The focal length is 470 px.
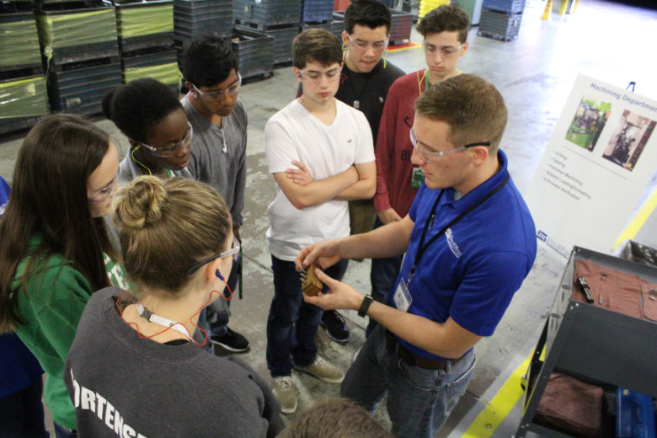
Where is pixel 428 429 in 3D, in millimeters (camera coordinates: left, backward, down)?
(-463, -2174, 976)

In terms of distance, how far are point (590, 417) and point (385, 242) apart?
5.78ft

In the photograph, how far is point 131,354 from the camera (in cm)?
116

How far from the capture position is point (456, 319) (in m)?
1.78

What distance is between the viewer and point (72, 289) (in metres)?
1.54

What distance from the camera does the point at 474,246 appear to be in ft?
5.60

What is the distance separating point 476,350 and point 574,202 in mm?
1591

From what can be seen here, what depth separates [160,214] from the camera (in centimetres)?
127

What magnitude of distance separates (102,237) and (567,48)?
45.3ft

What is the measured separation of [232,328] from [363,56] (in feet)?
7.16

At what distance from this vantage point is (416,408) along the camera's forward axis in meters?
2.12

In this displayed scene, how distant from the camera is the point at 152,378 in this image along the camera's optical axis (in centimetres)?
114

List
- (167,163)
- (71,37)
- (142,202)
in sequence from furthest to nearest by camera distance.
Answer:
(71,37) > (167,163) > (142,202)

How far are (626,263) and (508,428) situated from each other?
1317 millimetres

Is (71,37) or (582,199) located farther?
(71,37)

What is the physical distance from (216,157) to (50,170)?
42.2 inches

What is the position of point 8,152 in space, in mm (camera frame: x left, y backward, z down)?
(3685, -5398, -772)

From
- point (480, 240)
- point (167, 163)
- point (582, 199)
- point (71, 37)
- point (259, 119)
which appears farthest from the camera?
point (259, 119)

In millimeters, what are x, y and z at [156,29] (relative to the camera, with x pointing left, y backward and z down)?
(2418, -6574, -2655)

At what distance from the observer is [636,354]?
7.88ft

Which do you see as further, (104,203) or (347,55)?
(347,55)

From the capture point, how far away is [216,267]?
139 centimetres

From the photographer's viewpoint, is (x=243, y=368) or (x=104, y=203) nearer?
(x=243, y=368)
